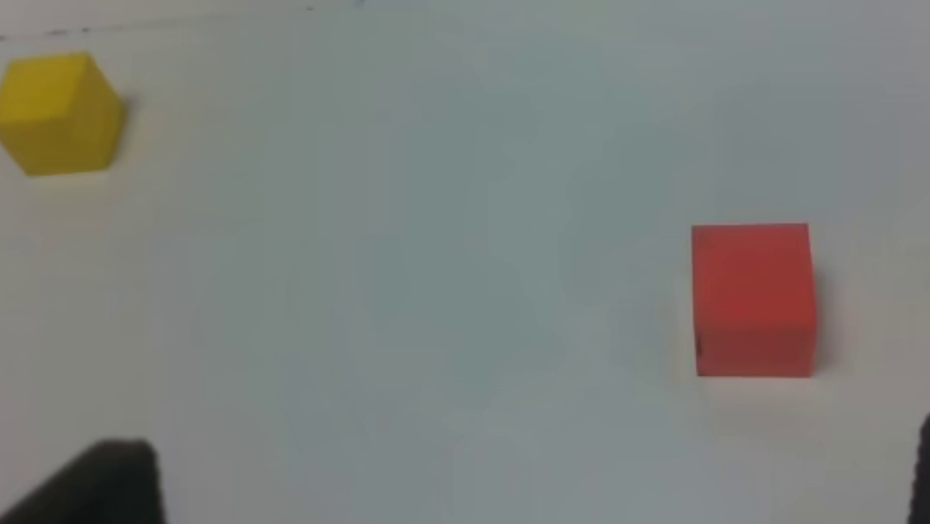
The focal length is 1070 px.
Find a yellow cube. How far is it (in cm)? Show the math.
Location: (55, 113)
Opposite edges: (50, 55), (61, 172)
Span in pixels = sqrt((61 - 50)^2 + (172 - 55)^2) = 118 px
Real span ≈ 5.2 cm
Distance from the camera = focal length * real span / span in pixels = 1070 * 5.2 / 118 = 47.2 cm
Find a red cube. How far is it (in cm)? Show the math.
Location: (755, 298)
Opposite edges: (754, 225), (754, 377)
Span in pixels = 377 - 225 = 152 px
Real span ≈ 5.2 cm
Distance from the camera = focal length * real span / span in pixels = 1070 * 5.2 / 152 = 36.6 cm
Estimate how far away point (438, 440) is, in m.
0.38
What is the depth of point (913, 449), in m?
0.11
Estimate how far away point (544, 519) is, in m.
0.35
